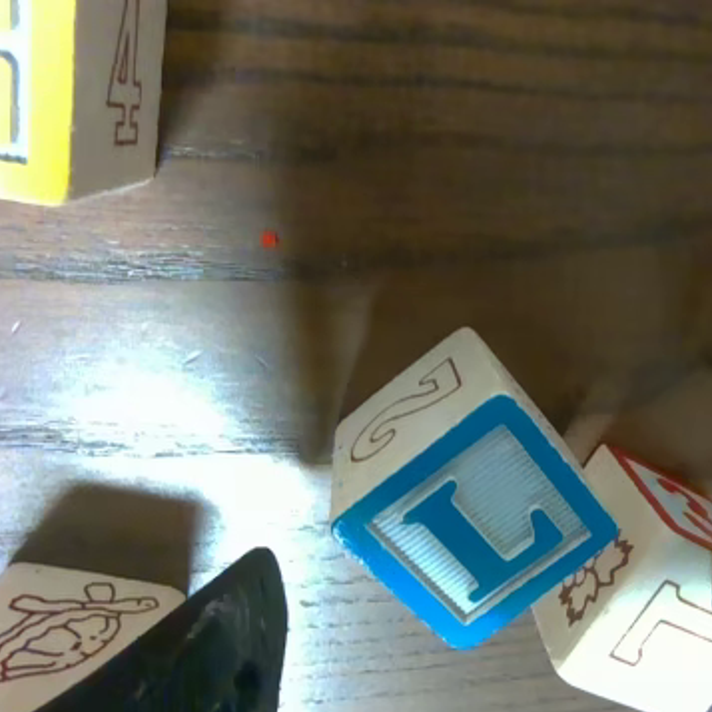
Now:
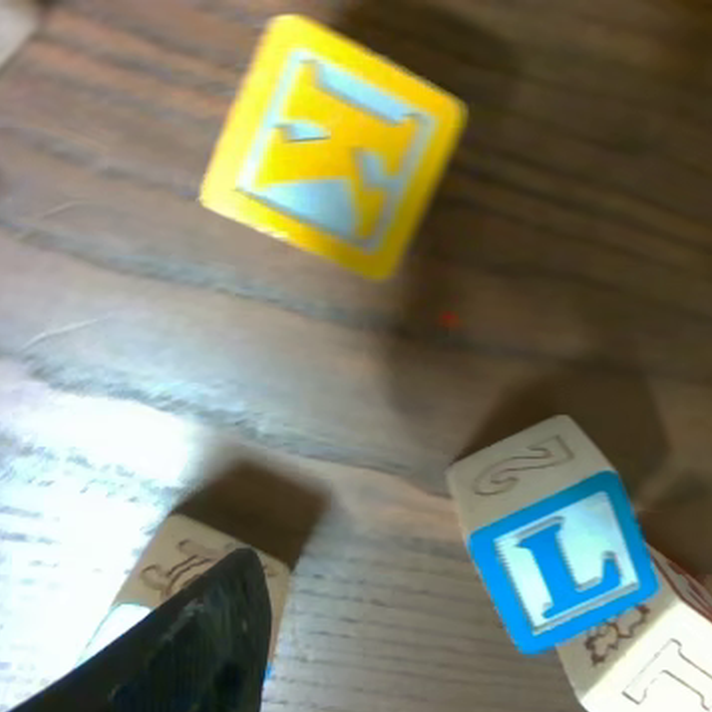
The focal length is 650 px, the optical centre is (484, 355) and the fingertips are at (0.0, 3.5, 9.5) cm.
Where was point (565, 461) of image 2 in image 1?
[451, 393]
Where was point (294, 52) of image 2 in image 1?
out of view
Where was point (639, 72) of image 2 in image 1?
out of view
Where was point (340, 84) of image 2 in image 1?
out of view
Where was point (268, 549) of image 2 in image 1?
[145, 576]
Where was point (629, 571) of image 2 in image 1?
[570, 518]
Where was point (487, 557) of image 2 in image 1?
[369, 545]
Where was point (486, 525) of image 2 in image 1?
[355, 502]
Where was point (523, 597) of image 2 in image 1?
[437, 582]
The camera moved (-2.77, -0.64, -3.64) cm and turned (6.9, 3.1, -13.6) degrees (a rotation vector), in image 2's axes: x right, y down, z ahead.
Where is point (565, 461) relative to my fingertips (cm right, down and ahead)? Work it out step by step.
In image 1: (451, 393)
Lens distortion: small
Corrected for the turn = (451, 393) rotated by (-6.9, -3.1, 13.6) degrees = (398, 459)
Disparity in x = 398 − 565 = -167 px
Pixels from centre = 398 − 484 = -86 px
Depth = (focal length × move right − pixels from centre × move ahead) / disparity = (650 × (-2.77) − (-86) × (-3.64)) / (-167) = (-1800.5 − 313.04) / (-167) = -2113.54 / (-167) = 12.7 cm
Right of the camera = (x − centre x) × depth / focal length = (565 − 484) × 12.7 / 650 = 1.6 cm
Down from the camera = (y − centre y) × depth / focal length = (461 − 355) × 12.7 / 650 = 2.1 cm
Offset = (right, down, depth) − fingertips = (1.6, 2.1, 12.7) − (0.0, 3.5, 9.5) = (1.6, -1.4, 3.2) cm
Between the fingers? no
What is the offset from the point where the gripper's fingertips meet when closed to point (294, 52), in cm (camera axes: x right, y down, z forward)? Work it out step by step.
In image 1: out of view, so can't triangulate
Depth ≈ 9.3 cm
Right of the camera = (x − centre x) × depth / focal length = (294 − 484) × 9.3 / 650 = -2.7 cm
Down from the camera = (y − centre y) × depth / focal length = (52 − 355) × 9.3 / 650 = -4.3 cm
Offset = (right, down, depth) − fingertips = (-2.7, -4.3, 9.3) − (0.0, 3.5, 9.5) = (-2.7, -7.8, -0.2) cm
Between the fingers? no
